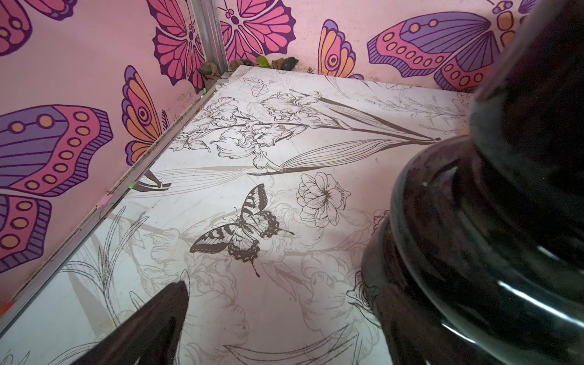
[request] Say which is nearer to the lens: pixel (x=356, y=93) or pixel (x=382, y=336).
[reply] pixel (x=382, y=336)
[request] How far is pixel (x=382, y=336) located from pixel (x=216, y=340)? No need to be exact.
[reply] 5 inches
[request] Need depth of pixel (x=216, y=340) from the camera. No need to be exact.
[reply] 6 inches
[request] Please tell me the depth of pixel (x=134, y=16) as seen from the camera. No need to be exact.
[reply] 11 inches
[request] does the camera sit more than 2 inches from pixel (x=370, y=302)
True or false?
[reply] true
